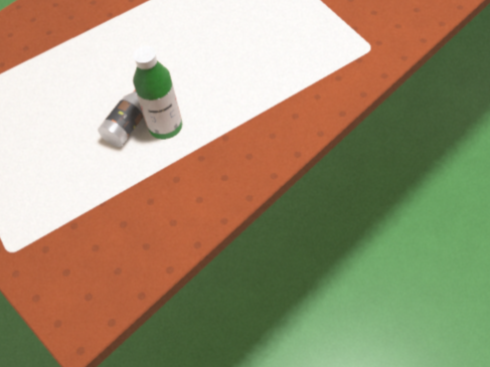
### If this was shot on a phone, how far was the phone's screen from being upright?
58°

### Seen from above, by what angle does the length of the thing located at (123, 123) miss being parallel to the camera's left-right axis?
62°

